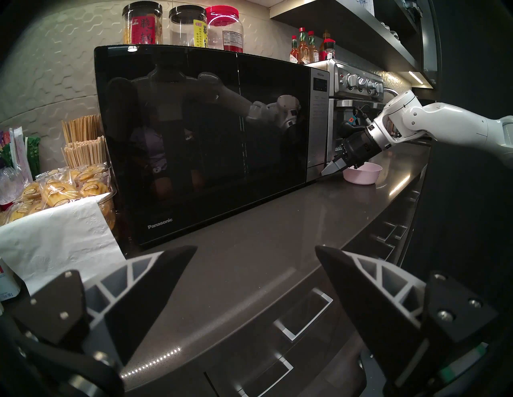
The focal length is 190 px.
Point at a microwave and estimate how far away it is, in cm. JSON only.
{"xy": [212, 132], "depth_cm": 32.6}
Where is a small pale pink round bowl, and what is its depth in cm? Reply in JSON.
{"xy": [366, 174], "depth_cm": 53.1}
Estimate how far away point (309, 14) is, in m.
0.675
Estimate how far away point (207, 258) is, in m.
0.293
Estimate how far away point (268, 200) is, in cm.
47.5
